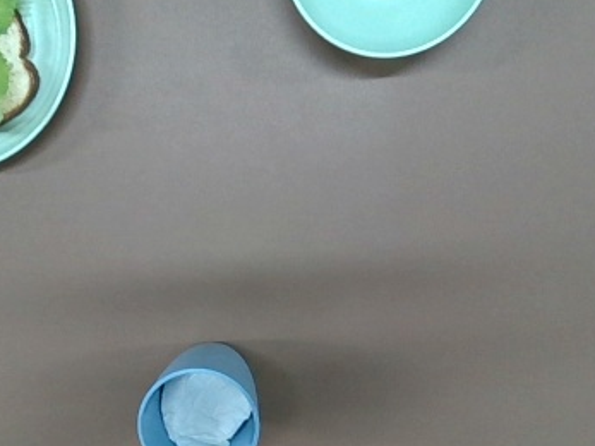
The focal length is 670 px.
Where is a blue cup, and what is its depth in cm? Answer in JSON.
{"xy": [213, 359], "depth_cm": 46.0}
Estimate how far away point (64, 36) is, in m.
0.472
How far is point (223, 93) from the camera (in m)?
0.488
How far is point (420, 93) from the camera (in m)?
0.481
